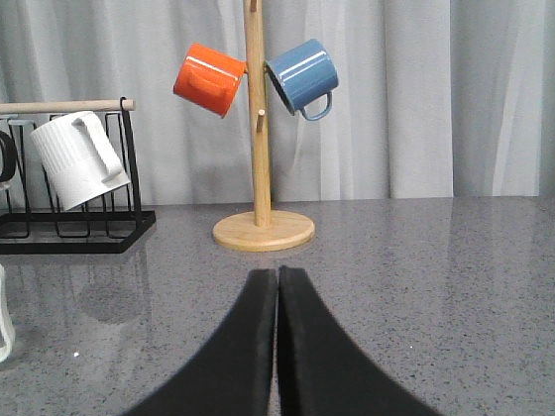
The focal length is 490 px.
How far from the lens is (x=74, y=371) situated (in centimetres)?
36.1

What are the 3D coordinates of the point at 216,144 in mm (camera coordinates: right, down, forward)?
(-98, -103, 781)

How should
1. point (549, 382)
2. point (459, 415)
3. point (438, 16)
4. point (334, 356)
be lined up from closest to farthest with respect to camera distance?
point (334, 356)
point (459, 415)
point (549, 382)
point (438, 16)

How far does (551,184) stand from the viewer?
767mm

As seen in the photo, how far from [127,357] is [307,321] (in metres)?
0.326

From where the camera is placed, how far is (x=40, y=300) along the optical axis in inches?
18.62

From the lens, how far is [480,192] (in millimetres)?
765

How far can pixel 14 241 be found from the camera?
2.044 feet

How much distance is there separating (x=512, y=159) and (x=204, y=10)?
20.24 inches

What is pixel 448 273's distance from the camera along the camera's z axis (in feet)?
1.654

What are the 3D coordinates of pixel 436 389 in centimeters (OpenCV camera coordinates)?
(10.5, 12.0, 33.1)

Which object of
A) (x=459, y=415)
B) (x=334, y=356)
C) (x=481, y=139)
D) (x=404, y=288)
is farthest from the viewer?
(x=481, y=139)

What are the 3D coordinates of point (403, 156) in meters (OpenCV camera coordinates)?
(0.195, -0.079, 0.754)

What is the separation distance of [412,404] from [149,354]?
346mm

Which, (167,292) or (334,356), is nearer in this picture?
(334,356)

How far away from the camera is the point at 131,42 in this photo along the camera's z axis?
0.748 m

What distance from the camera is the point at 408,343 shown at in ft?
1.264

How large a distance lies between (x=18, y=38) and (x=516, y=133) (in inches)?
30.40

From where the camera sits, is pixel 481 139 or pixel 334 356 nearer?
pixel 334 356

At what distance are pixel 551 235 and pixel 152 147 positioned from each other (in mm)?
583

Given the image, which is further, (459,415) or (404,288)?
(404,288)

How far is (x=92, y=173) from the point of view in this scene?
0.565m

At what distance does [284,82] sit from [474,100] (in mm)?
326
